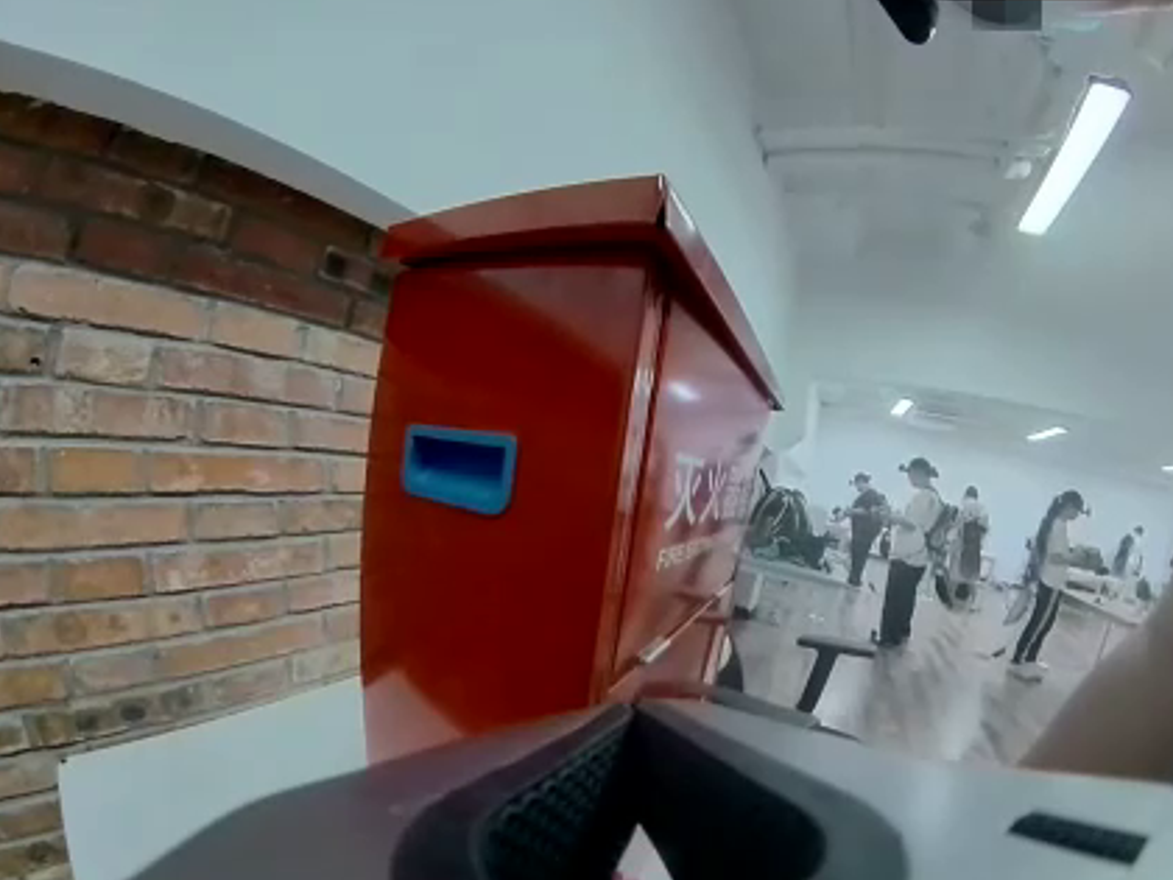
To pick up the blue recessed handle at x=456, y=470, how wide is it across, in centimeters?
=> 3.6 centimeters.
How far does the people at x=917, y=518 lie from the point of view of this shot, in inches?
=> 125.0 inches.
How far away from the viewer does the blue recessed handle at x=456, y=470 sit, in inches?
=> 7.9 inches.
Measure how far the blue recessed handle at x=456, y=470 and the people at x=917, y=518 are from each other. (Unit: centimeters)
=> 390.2 centimeters.
